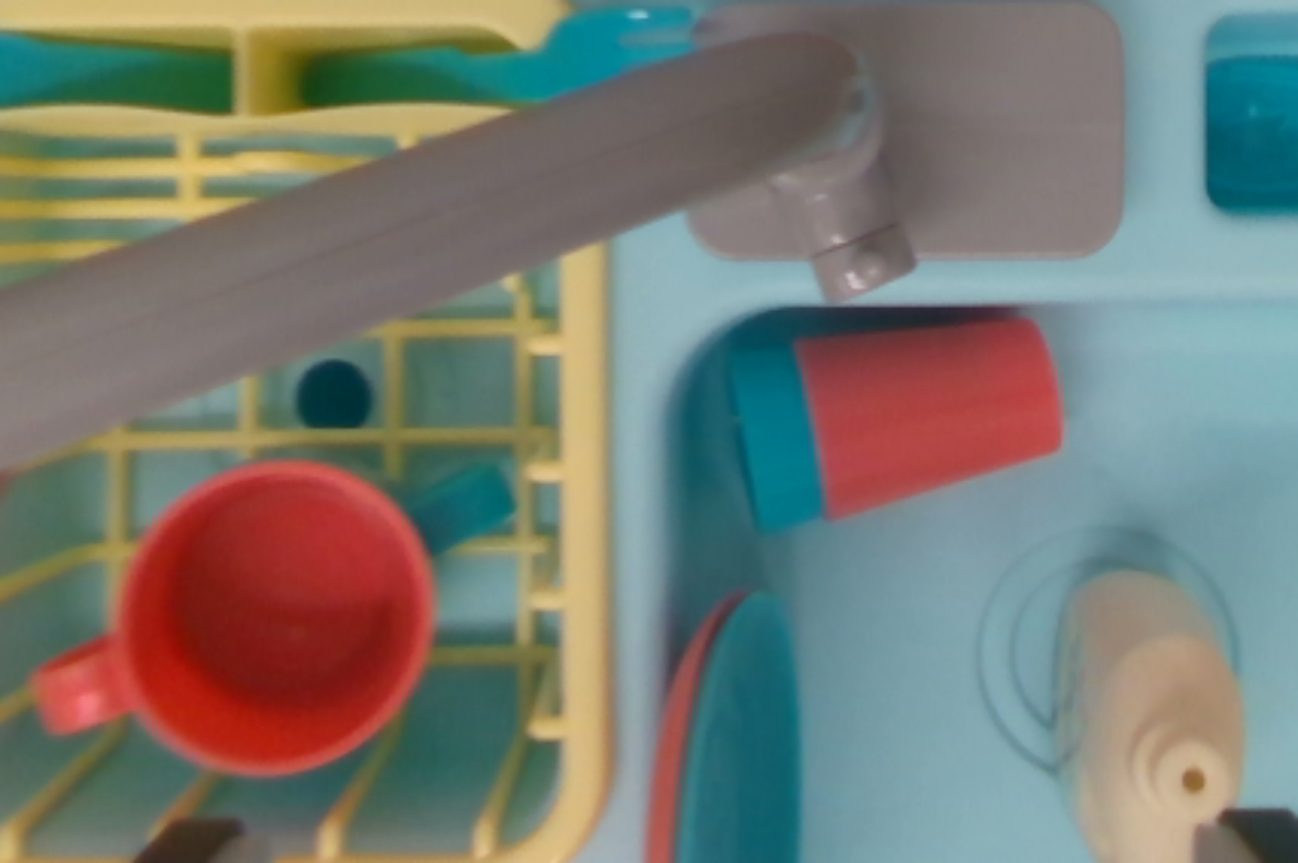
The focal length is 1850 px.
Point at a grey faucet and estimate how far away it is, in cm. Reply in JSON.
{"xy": [299, 271], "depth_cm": 19.1}
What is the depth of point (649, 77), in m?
0.21
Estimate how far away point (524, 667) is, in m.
0.42
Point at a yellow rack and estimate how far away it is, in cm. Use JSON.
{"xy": [518, 390], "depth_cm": 42.4}
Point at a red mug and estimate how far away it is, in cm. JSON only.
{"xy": [275, 621], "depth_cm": 39.3}
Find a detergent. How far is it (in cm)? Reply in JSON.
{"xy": [1150, 727], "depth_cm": 34.1}
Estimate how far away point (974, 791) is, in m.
0.43
